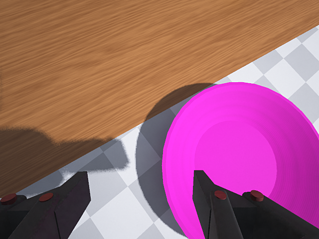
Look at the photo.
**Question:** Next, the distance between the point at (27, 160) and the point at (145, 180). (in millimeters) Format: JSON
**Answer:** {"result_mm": 105}

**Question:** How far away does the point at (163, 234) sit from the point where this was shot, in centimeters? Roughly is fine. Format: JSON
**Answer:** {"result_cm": 12}

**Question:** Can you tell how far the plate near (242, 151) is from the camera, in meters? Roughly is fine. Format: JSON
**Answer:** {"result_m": 0.14}

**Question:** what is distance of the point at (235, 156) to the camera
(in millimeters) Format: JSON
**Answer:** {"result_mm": 140}

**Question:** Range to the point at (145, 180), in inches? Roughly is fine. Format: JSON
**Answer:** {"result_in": 5}

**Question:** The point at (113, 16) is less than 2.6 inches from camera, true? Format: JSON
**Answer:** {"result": false}

